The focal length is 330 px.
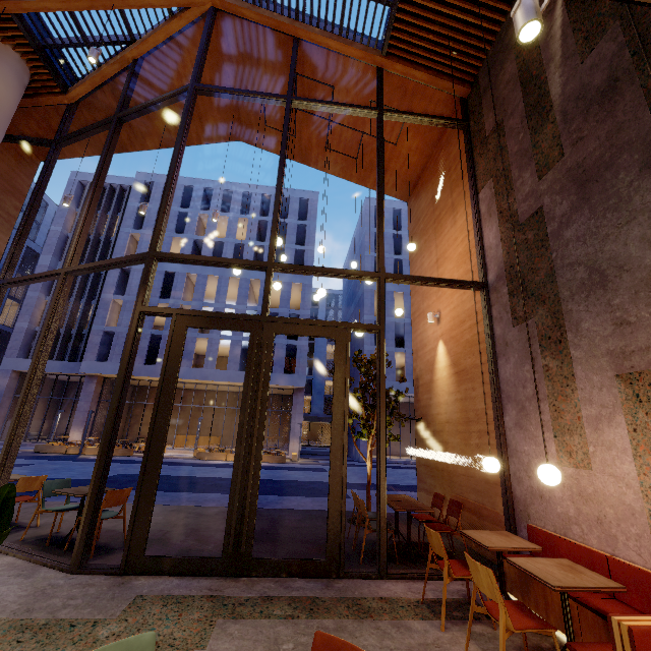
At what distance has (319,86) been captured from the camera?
28.6ft

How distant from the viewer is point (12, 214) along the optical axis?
955 centimetres

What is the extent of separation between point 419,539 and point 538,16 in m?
6.81

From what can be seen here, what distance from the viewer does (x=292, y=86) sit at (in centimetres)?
704

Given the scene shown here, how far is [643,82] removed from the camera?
3.44 m

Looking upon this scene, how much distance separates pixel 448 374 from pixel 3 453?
27.2ft

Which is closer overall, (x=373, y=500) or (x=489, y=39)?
(x=489, y=39)

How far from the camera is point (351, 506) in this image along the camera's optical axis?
1072 centimetres

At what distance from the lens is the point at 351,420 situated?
25.5 ft

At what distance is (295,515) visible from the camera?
7.57 m

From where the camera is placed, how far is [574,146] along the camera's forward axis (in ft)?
14.1

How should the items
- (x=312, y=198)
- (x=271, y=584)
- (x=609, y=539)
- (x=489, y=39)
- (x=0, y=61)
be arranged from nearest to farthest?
(x=609, y=539), (x=271, y=584), (x=489, y=39), (x=0, y=61), (x=312, y=198)

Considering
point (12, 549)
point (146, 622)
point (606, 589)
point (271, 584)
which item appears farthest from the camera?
point (12, 549)

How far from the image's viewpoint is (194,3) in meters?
7.44

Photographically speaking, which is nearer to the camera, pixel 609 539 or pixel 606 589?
pixel 606 589

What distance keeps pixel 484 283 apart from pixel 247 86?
344 inches

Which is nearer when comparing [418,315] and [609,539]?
[609,539]

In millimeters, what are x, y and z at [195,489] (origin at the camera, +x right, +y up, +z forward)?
(-4812, -6096, 12078)

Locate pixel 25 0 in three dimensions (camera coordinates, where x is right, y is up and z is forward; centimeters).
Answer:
(-621, 674, 675)

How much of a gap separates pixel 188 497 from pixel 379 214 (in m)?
10.5

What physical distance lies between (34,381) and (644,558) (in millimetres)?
8635

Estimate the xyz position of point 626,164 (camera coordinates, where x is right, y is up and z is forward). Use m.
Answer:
(3.29, 1.76, 3.56)

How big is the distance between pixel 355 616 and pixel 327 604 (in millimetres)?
378
